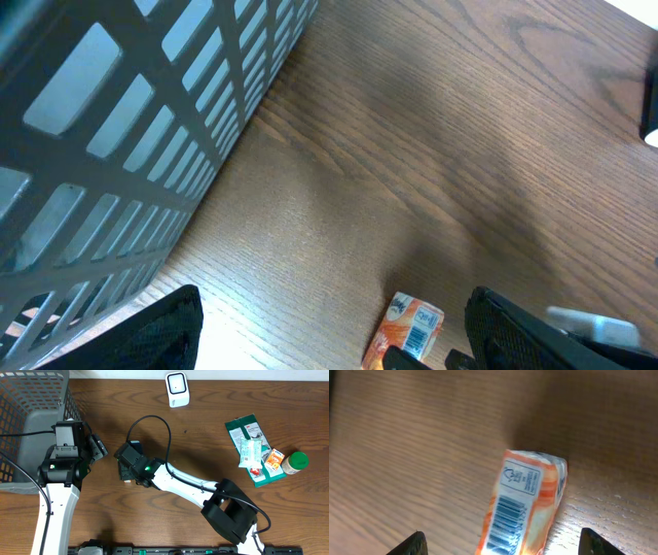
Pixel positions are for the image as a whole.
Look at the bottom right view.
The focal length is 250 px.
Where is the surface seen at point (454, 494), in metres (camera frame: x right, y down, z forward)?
(-0.028, 0.023, 0.178)

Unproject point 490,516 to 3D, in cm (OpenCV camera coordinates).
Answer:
(-0.1, 2.4, 11.0)

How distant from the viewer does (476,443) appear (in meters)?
0.170

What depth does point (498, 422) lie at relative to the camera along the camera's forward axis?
6.43 inches

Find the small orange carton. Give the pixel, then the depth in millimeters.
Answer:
[520,509], 103 millimeters

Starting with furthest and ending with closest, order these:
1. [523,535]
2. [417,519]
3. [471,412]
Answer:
[417,519]
[471,412]
[523,535]

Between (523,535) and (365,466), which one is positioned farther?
(365,466)

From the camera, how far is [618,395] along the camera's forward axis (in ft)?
0.442

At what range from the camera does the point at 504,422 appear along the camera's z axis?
0.162 m

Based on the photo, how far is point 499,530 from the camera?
108mm

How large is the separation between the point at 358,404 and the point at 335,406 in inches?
1.16

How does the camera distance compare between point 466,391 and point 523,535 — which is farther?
point 466,391

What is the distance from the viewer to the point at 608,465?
0.137 meters

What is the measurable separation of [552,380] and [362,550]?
20.6 cm

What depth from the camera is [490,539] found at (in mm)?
110

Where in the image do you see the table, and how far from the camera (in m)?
(639, 440), 0.131 m

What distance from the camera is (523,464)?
0.103m

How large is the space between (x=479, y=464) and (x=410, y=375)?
90 millimetres

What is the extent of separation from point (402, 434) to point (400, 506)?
0.056m
